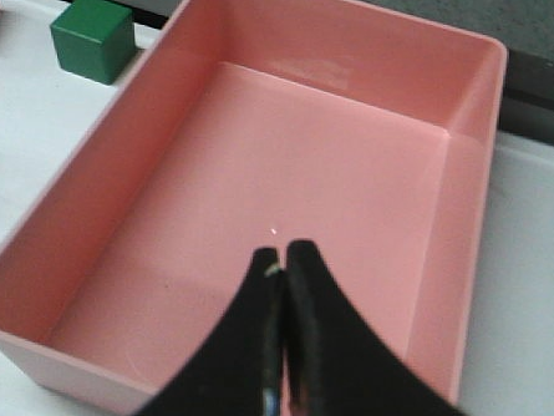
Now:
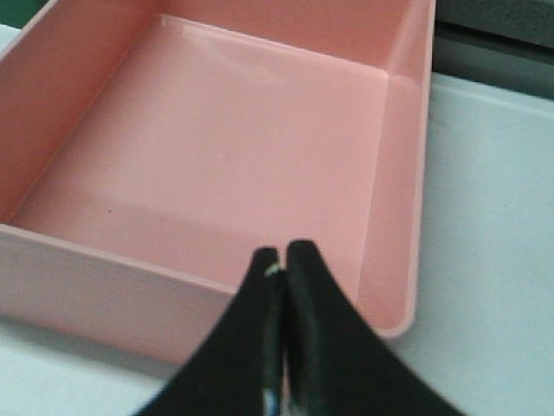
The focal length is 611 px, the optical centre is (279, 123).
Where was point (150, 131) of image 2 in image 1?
[209, 198]
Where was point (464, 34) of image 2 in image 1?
[534, 99]
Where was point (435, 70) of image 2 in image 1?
[500, 129]
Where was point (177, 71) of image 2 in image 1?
[237, 129]
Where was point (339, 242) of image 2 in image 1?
[388, 331]
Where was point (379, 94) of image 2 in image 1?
[439, 153]
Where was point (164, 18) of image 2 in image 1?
[229, 66]
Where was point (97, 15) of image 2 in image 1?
[163, 86]
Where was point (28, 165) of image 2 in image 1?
[94, 241]
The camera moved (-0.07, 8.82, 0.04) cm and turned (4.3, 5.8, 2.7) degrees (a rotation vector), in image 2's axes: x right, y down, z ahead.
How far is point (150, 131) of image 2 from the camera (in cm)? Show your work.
Match in image 1: (209, 198)
Lens distortion: small
With the camera's turn undone = (209, 198) rotated by (-4.3, -5.8, -2.7) degrees = (149, 252)
Parallax in y = 252 - 131 = 121 px
Pixels from centre = 252 - 123 = 129 px
Depth = (focal length × move down - pixels from centre × move ahead) / parallax = (611 × 8.82 - 129 × 0.04) / 121 = (5389.02 - 5.16) / 121 = 5383.86 / 121 = 44.5 cm
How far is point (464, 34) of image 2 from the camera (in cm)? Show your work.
Match in image 1: (534, 99)
Lens distortion: small
With the camera's turn undone = (534, 99) rotated by (-4.3, -5.8, -2.7) degrees = (464, 135)
Parallax in y = 135 - 34 = 101 px
Pixels from centre = 135 - 123 = 12 px
Depth = (focal length × move down - pixels from centre × move ahead) / parallax = (611 × 8.82 - 12 × 0.04) / 101 = (5389.02 - 0.48) / 101 = 5388.54 / 101 = 53.4 cm
